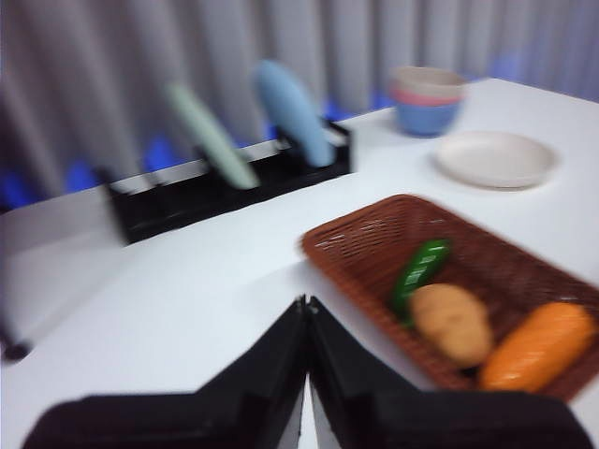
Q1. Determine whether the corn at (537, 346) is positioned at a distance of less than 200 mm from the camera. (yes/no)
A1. no

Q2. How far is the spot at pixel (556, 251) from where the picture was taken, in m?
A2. Looks like 0.542 m.

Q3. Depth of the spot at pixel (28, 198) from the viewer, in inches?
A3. 28.6 in from the camera.

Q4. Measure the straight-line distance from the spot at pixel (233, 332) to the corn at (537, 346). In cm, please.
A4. It's about 28.8 cm.

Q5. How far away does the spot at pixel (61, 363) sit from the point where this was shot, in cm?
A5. That's 43.4 cm.

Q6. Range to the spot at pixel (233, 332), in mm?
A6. Approximately 456 mm.

